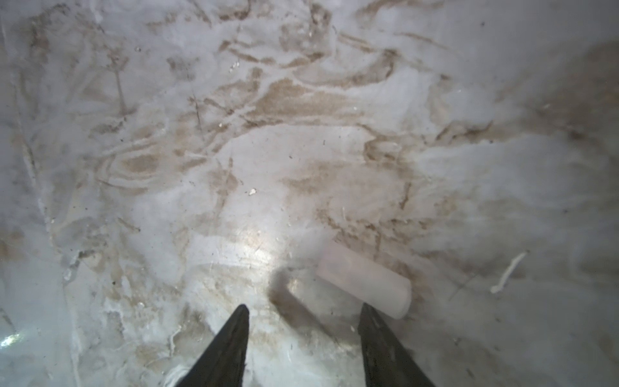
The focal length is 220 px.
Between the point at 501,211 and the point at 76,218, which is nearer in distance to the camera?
the point at 501,211

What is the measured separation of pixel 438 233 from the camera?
0.088 m

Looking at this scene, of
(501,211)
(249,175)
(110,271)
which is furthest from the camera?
(110,271)

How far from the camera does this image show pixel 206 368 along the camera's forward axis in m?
0.062

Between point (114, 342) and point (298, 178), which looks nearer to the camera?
point (298, 178)

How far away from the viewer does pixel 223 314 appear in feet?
0.381

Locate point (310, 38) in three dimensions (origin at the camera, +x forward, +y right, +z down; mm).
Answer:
(97, 3, -64)

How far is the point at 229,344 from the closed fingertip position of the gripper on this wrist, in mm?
35

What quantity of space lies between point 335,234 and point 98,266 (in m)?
0.155

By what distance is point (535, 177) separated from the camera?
0.258 feet

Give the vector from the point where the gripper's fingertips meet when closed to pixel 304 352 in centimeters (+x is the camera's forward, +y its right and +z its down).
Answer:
(1.0, -0.1, 2.2)

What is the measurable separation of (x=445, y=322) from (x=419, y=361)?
0.020 meters

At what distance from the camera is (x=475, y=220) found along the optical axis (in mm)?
84

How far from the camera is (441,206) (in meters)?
0.087

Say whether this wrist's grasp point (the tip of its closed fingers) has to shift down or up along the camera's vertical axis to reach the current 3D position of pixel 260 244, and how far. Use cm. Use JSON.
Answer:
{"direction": "up", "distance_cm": 2.6}

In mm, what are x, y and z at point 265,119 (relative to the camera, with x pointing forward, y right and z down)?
(105, -19, -33)

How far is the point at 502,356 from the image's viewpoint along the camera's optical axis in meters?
0.084

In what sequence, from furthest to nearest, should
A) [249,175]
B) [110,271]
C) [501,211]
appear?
[110,271]
[249,175]
[501,211]

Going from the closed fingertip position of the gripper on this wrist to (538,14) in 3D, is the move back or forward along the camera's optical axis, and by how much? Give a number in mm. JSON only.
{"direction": "back", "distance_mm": 19}

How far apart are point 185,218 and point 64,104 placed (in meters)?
0.113

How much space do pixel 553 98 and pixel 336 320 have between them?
115mm

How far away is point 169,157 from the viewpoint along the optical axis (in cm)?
12.0

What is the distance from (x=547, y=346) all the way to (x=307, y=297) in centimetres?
9.2

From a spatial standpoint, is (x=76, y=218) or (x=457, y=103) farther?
(x=76, y=218)

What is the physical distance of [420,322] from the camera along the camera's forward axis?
0.299 feet

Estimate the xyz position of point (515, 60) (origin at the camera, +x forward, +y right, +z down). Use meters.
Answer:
(0.079, 0.076, -0.045)

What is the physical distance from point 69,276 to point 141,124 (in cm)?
11.4
